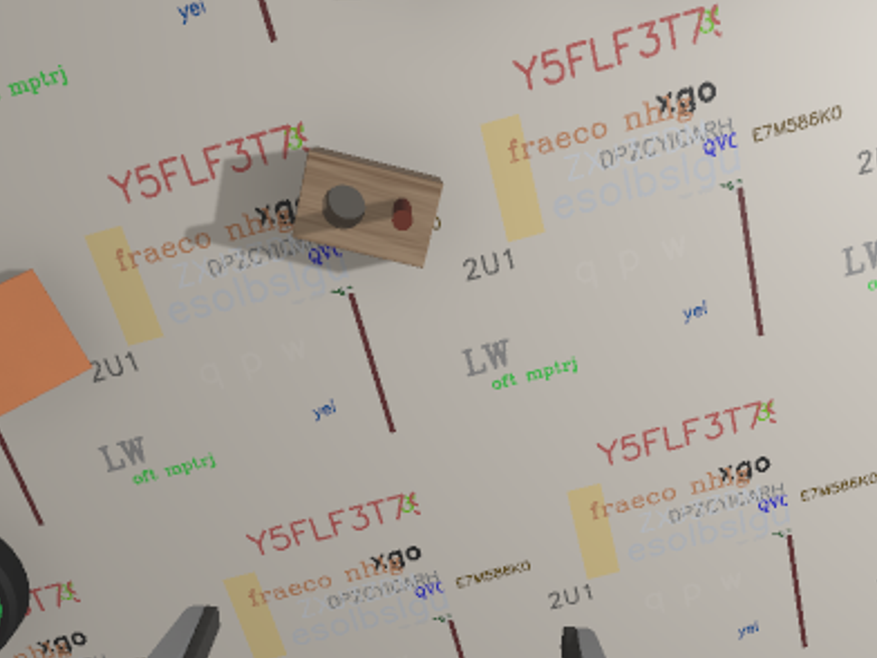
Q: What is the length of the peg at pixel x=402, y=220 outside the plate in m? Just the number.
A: 0.049
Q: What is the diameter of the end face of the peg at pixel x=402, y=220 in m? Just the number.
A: 0.008
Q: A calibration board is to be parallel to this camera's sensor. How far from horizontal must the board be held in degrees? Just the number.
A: 14
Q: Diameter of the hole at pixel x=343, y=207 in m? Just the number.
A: 0.020
